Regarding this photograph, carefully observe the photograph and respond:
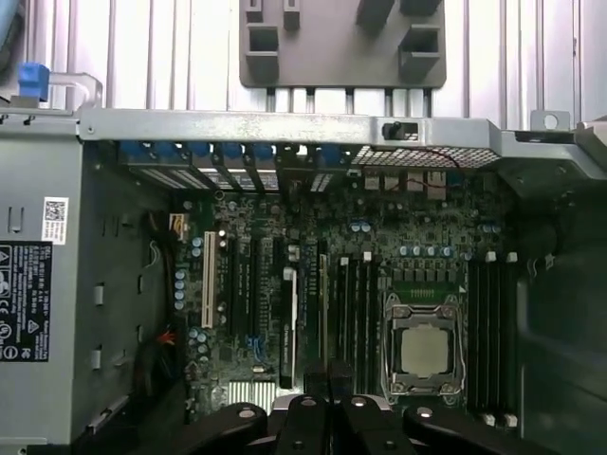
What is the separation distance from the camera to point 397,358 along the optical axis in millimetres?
345

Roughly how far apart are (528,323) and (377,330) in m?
0.139

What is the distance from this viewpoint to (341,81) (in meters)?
0.372

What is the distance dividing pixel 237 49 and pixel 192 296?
0.812 ft

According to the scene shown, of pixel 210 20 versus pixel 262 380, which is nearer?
pixel 262 380

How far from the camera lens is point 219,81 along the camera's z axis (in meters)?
0.374

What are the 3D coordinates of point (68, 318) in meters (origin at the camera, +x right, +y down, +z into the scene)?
(-0.125, 0.046, 0.200)

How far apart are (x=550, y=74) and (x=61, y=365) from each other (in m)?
0.490

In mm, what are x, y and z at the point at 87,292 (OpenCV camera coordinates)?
(-122, 34, 213)

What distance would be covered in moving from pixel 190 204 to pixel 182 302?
90 mm

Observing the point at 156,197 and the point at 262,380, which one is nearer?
the point at 156,197

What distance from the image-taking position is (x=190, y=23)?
1.233 ft

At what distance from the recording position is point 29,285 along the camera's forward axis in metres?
0.199

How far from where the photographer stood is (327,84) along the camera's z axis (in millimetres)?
372

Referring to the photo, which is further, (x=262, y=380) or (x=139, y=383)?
(x=262, y=380)

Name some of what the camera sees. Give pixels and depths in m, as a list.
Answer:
- socket (422, 346): 0.343 m
- rails (343, 308): 0.348 m

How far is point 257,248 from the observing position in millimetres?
347

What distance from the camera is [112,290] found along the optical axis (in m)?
0.242
